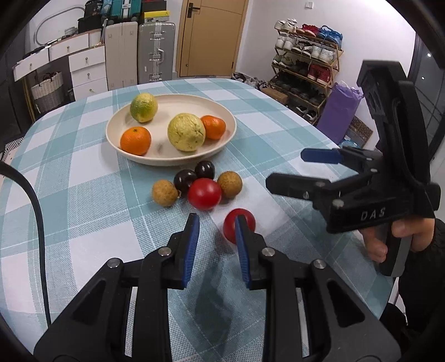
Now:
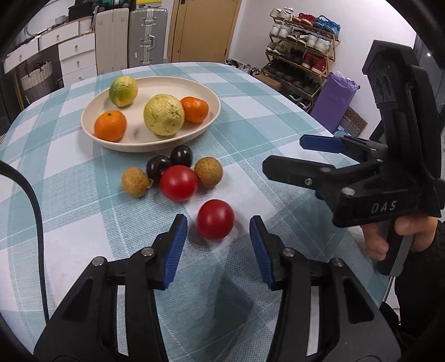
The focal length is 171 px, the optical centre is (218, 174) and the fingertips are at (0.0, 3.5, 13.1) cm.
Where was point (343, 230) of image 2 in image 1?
[346, 236]
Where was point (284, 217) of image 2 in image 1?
[296, 222]
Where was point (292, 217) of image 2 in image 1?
[303, 223]
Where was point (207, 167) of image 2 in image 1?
[230, 180]
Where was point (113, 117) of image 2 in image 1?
[139, 132]
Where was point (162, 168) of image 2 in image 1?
[189, 181]
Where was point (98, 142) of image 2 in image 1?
[125, 155]
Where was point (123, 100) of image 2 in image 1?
[144, 116]
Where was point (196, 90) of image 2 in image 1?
[212, 108]
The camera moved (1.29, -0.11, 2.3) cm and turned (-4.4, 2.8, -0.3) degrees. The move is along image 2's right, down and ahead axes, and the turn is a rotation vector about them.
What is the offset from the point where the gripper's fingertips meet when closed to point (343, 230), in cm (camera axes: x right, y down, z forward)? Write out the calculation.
In image 1: (346, 236)
Lens distortion: too large to triangulate
Depth ≈ 15.2 cm
Right of the camera ≈ 14.7 cm
Down from the camera ≈ 6.5 cm
From the fingertips = (right, down, depth) − fingertips = (14.7, 6.5, 15.2) − (0.0, 3.5, 13.1) = (14.7, 3.0, 2.1) cm
Between the fingers? no
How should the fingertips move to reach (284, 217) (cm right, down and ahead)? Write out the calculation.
In image 1: (296, 222)
Lens distortion: too large to triangulate
Depth ≈ 15.4 cm
Right of the camera ≈ 6.5 cm
Down from the camera ≈ 4.1 cm
From the fingertips = (right, down, depth) − fingertips = (6.5, 4.1, 15.4) − (0.0, 3.5, 13.1) = (6.5, 0.6, 2.3) cm
Between the fingers? no
